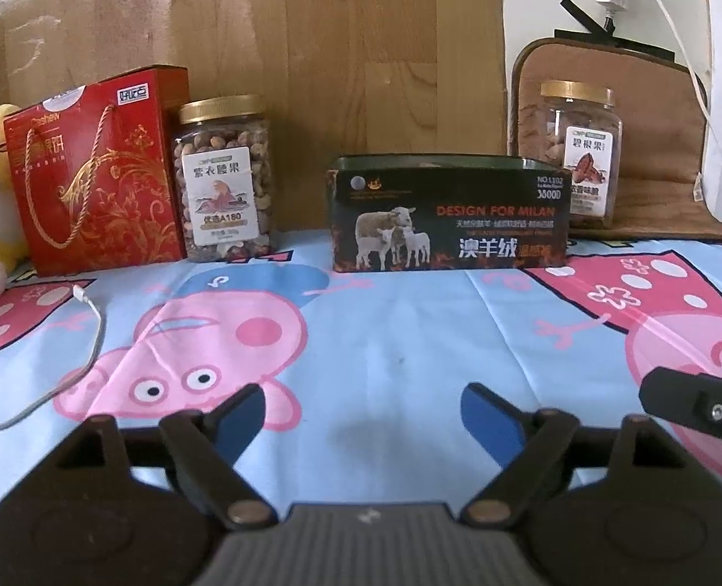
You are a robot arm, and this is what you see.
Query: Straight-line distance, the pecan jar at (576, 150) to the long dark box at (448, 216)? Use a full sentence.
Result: Between the pecan jar at (576, 150) and the long dark box at (448, 216), the distance is 19.2 centimeters.
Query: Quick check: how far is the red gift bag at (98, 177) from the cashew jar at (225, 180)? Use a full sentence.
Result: From the red gift bag at (98, 177) to the cashew jar at (225, 180) it is 13.6 centimeters.
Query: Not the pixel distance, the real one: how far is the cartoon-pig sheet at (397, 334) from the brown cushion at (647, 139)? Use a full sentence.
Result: As the crow flies, the cartoon-pig sheet at (397, 334) to the brown cushion at (647, 139) is 49.5 centimeters.
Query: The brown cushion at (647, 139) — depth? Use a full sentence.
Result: The distance from the camera to the brown cushion at (647, 139) is 43.7 centimeters.
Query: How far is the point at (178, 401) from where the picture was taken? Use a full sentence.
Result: Judging by eye, the point at (178, 401) is 18.6 centimeters from the camera.
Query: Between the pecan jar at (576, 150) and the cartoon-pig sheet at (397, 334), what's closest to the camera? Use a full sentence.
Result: Depth-wise, of the pecan jar at (576, 150) and the cartoon-pig sheet at (397, 334), the nearer is the cartoon-pig sheet.
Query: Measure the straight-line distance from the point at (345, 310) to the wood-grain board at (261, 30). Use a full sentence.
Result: Between the point at (345, 310) and the wood-grain board at (261, 30), the distance is 35.3 centimeters.
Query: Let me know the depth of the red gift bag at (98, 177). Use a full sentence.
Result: The z-distance from the camera to the red gift bag at (98, 177) is 32.0 centimeters.
